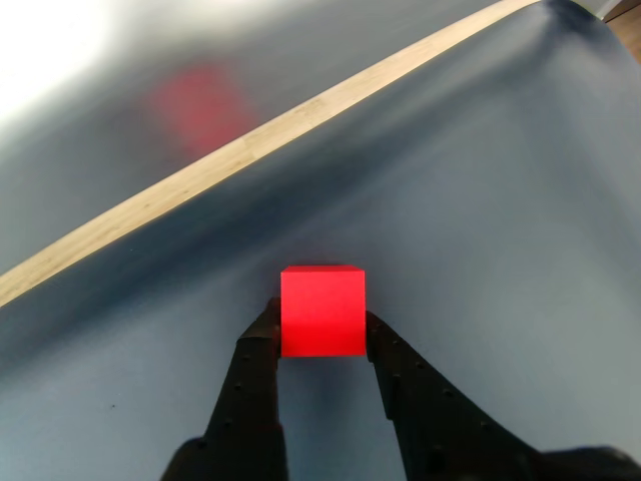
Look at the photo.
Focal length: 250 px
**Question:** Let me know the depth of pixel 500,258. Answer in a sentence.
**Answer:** That's 13.8 centimeters.

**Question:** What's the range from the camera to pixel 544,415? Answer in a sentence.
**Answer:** I'd estimate 13.0 centimeters.

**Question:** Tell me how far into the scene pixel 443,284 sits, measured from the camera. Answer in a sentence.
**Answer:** I'd estimate 13.7 centimeters.

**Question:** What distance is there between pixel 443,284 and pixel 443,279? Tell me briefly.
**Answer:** Approximately 0.3 centimeters.

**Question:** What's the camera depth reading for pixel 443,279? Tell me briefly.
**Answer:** Close to 13.7 centimeters.

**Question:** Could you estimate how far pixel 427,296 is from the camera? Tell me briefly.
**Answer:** About 13.6 centimeters from the camera.

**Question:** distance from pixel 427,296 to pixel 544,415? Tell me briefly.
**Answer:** About 8.9 centimeters, straight-line.

